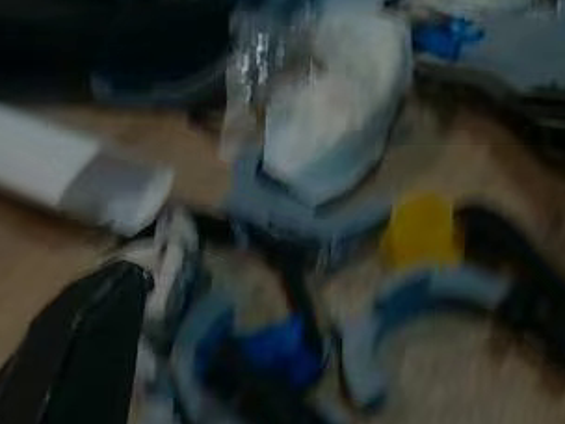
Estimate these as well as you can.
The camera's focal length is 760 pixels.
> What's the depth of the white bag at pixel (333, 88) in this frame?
The depth is 31.3 cm.
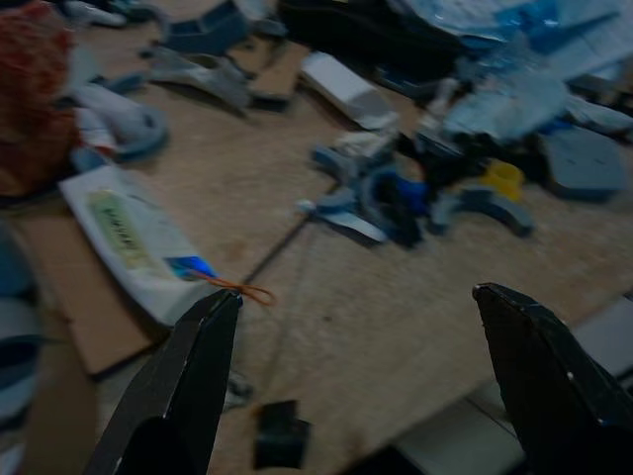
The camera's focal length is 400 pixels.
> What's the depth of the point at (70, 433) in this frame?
The depth is 17.3 cm.
